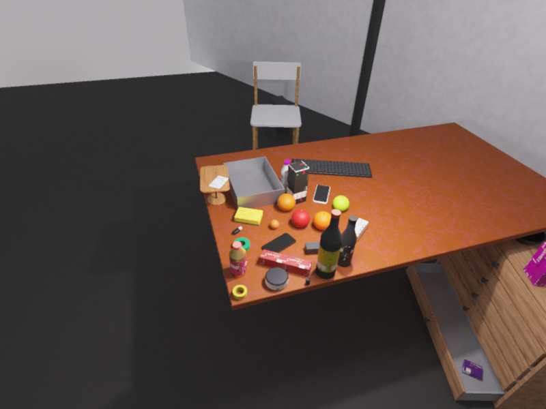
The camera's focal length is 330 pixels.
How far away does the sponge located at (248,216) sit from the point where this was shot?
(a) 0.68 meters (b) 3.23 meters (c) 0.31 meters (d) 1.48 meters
(d)
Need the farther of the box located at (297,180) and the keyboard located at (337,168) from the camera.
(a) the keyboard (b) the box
(a)
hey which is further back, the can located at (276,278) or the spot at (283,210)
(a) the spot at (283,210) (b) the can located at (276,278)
(a)
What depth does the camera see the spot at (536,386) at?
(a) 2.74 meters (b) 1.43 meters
(b)
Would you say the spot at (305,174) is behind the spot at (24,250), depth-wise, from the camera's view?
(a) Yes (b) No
(b)
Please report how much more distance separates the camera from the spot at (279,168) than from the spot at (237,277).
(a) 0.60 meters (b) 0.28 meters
(a)
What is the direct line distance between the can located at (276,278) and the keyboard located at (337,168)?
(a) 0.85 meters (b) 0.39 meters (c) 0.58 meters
(a)
